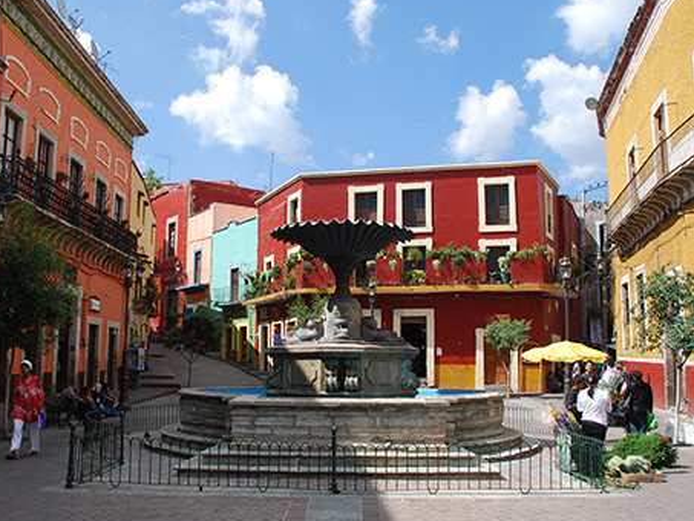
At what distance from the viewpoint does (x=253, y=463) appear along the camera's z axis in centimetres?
877

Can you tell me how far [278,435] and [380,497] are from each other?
2.25m

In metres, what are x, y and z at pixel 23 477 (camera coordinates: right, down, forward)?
(-4.15, 2.78, 8.95)

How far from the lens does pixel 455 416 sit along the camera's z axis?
397 inches

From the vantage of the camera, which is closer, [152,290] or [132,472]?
[132,472]

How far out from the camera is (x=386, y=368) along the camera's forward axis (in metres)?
11.5

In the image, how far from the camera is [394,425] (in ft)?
31.3

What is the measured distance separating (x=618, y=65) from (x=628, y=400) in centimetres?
1433

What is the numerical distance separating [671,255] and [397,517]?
44.0ft

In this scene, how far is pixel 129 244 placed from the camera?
1006 inches

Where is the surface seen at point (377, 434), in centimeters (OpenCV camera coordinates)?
(42, 237, 952)

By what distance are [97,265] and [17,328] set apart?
1082 centimetres

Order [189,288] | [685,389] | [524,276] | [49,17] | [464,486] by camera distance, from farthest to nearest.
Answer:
[189,288], [524,276], [49,17], [685,389], [464,486]

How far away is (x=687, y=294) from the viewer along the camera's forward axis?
12.7 meters

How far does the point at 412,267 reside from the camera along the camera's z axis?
104 feet

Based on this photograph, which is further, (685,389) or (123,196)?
(123,196)

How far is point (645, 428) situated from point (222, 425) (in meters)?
7.24

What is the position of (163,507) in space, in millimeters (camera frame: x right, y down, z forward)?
(-1877, 2525, 7118)

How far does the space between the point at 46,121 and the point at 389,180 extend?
1707 centimetres

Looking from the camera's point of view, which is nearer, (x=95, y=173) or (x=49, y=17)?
(x=49, y=17)

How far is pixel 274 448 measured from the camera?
9.24 m

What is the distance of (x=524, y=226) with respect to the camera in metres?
31.3

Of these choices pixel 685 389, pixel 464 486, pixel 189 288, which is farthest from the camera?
pixel 189 288
